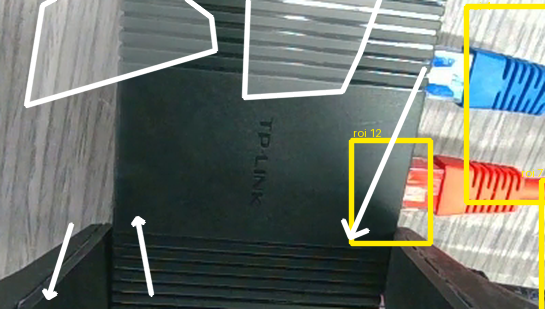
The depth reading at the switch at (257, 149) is 12.7 cm.
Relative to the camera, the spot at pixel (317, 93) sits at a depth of 12.4 cm.
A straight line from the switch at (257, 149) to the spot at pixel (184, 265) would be 3.2 cm long.
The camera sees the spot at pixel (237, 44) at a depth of 12.0 cm.
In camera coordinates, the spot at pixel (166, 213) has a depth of 13.0 cm.
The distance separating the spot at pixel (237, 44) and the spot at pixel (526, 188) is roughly 8.4 cm.
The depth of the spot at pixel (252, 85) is 12.3 cm.
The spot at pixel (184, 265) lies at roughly 13.4 cm from the camera.
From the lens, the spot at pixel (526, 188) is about 15.1 cm away.
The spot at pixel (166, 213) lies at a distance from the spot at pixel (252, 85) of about 3.4 cm.
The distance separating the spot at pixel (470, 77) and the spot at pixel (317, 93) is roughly 3.7 cm.
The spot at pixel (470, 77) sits 13.5 cm from the camera.
